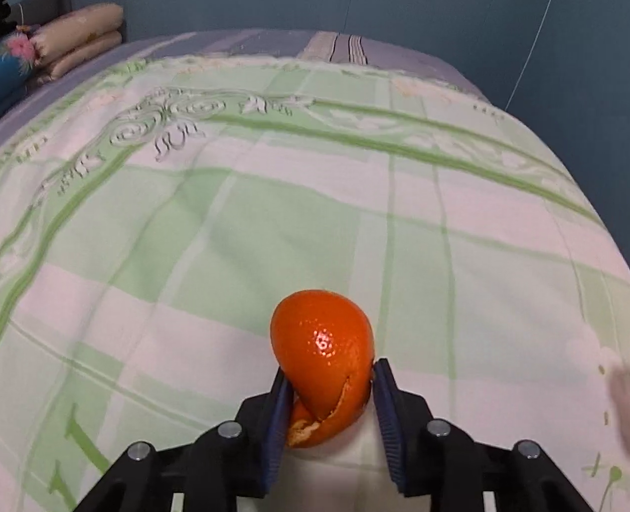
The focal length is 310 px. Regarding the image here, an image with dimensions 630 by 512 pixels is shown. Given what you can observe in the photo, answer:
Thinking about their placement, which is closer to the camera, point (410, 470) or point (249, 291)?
point (410, 470)

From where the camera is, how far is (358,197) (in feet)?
0.759

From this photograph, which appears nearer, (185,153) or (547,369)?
(547,369)

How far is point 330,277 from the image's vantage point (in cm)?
17.8

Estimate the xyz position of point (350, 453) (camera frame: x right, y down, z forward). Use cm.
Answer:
(1.5, 8.5, 11.3)

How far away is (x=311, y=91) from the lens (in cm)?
37.0

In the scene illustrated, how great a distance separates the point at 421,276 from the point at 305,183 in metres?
0.114

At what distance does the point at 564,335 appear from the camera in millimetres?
158

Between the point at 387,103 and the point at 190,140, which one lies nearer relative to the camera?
the point at 190,140

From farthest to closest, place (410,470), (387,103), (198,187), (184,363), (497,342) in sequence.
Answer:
(387,103) → (198,187) → (497,342) → (184,363) → (410,470)

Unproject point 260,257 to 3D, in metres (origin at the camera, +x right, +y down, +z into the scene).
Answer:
(-0.033, 0.001, 0.183)

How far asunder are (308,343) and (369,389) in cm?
3.0

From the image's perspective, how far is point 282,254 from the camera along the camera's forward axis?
0.611 feet

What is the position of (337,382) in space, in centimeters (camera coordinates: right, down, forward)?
(0.7, 4.2, 9.7)

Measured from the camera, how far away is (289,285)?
0.172 meters

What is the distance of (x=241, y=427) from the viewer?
73 millimetres

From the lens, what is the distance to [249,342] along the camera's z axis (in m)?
0.147

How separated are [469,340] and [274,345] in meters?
0.116

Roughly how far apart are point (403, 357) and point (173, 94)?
1.418ft

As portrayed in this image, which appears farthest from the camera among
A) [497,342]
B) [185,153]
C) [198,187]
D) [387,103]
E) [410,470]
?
[387,103]

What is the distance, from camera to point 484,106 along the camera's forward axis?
1.423 feet

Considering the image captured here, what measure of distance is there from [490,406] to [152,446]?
15.6 centimetres

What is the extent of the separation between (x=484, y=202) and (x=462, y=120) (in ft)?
0.606
